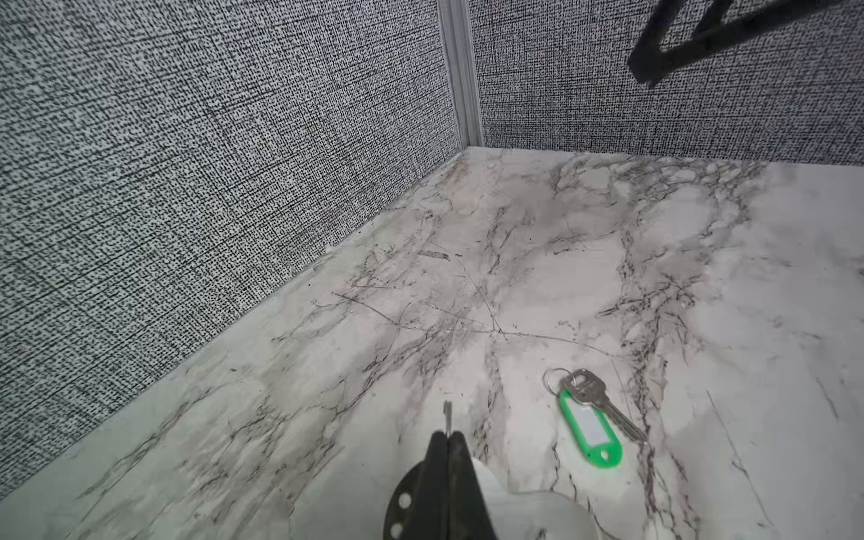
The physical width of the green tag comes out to 0.022 m.
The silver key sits 0.207 m from the camera.
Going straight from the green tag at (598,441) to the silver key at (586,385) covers 0.035 m.
